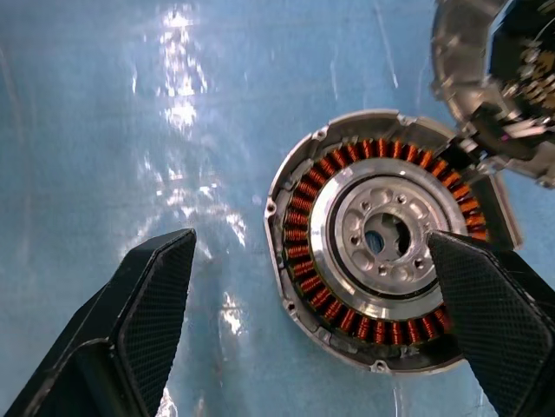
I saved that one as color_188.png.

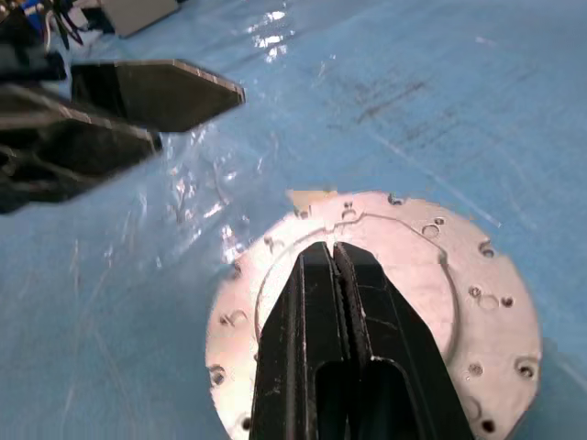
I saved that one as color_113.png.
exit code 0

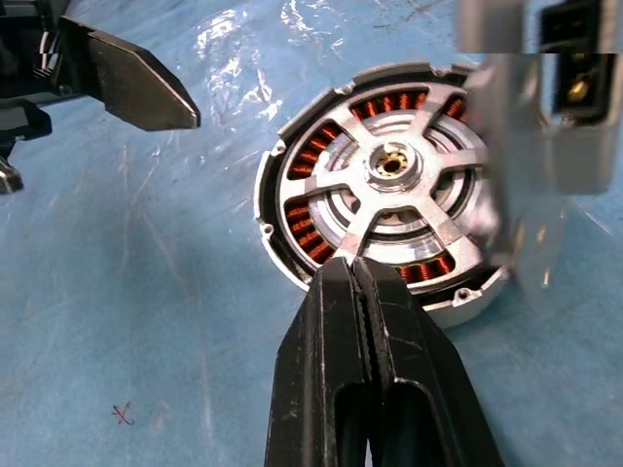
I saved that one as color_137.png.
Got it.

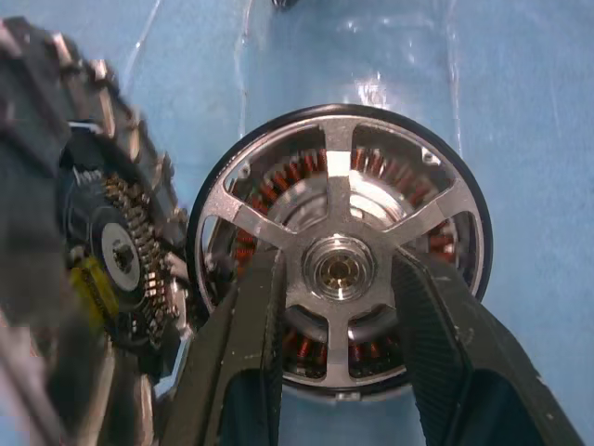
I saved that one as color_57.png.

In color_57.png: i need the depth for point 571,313 14.0 cm.
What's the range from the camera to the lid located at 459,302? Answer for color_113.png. 9.9 cm.
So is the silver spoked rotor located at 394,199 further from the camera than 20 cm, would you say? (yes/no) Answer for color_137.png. No.
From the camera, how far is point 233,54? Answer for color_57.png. 19.6 cm.
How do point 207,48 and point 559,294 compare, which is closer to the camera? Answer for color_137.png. Point 559,294.
